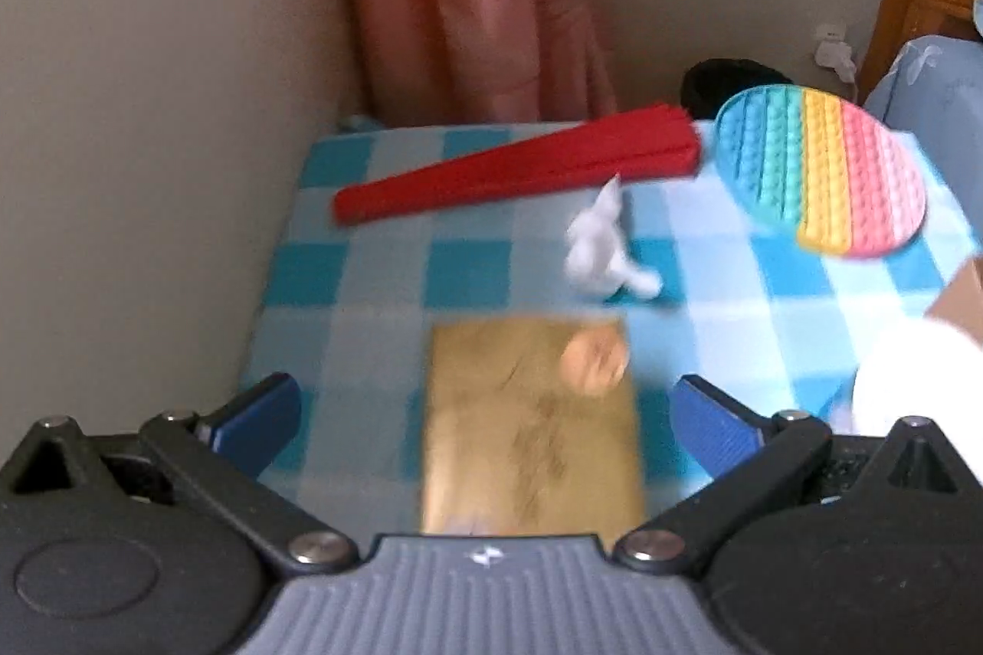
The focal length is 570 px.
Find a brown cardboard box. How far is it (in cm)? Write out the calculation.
Location: (532, 412)
Edges: (425, 427), (638, 435)
Apparent size = √((638 − 425)² + (435 − 427)²) = 213 px
Actual size ≈ 9.3 cm
Distance = focal length × actual size / apparent size = 570 × 9.3 / 213 = 24.9 cm
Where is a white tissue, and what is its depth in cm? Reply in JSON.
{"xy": [601, 266], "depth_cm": 33.2}
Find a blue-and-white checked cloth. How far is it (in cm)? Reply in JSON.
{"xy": [775, 322], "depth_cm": 33.0}
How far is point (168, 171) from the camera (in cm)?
26.1
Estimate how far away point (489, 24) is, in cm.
46.7
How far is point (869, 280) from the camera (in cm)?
34.3
